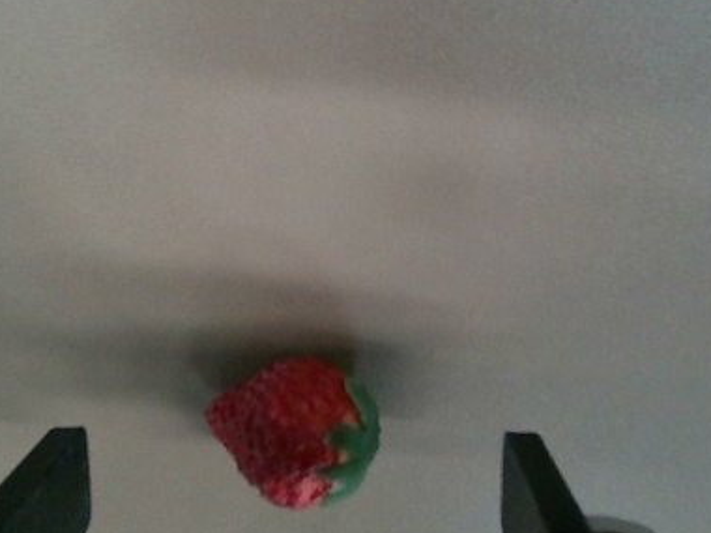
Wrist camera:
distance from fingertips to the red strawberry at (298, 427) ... 1.6cm
